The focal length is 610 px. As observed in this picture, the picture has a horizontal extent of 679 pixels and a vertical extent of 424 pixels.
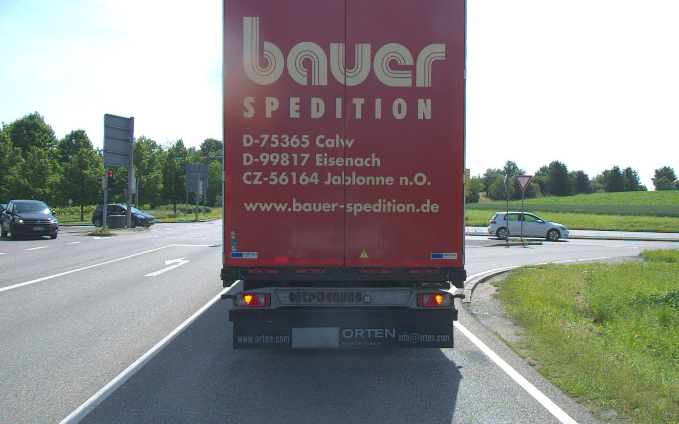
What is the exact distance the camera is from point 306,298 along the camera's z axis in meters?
6.48

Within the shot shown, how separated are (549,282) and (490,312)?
5.29 m

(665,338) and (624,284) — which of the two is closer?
(665,338)

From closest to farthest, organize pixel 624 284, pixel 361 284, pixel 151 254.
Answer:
pixel 361 284 → pixel 624 284 → pixel 151 254

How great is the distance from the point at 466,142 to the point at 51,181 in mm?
77381

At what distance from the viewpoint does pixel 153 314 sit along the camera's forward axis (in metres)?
8.76

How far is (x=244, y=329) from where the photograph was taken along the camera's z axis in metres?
6.36

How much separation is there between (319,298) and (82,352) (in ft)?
8.39

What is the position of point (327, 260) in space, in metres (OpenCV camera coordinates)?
(-0.13, 0.48, 6.31)

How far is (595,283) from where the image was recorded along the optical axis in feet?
44.0

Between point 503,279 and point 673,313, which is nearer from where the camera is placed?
point 673,313

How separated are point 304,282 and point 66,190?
71585mm

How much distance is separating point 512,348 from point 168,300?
5.84 m

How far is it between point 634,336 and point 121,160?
32.7 m

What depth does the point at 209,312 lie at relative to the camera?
9.02 m

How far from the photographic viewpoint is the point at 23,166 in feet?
239

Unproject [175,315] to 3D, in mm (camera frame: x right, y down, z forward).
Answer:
(-2349, 1419, 8727)

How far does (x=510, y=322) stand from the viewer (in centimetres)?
904

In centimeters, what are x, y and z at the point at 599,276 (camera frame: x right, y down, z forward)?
(653, 154, 1515)

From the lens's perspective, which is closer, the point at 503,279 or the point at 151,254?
the point at 503,279

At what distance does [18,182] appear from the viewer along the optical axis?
7156cm

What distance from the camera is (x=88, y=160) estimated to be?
73.1 meters

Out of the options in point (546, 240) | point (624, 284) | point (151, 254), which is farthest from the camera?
point (546, 240)
